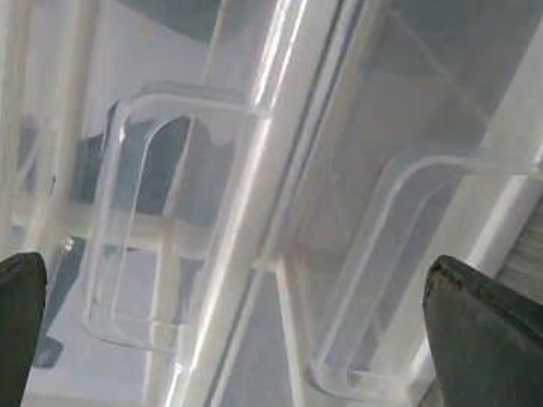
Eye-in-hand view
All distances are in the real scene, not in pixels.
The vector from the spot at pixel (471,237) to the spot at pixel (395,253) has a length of 2.1 centimetres.
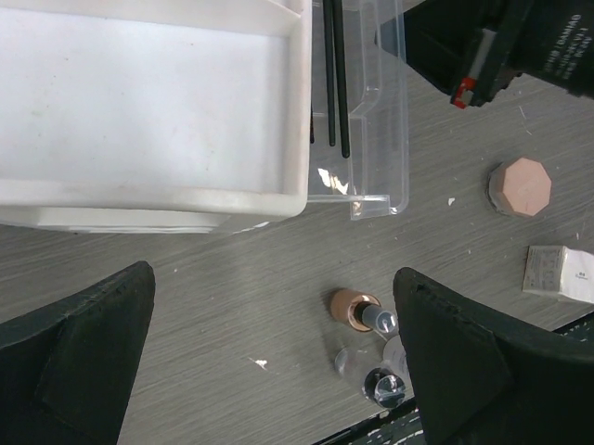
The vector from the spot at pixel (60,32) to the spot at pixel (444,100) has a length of 41.3 centimetres.
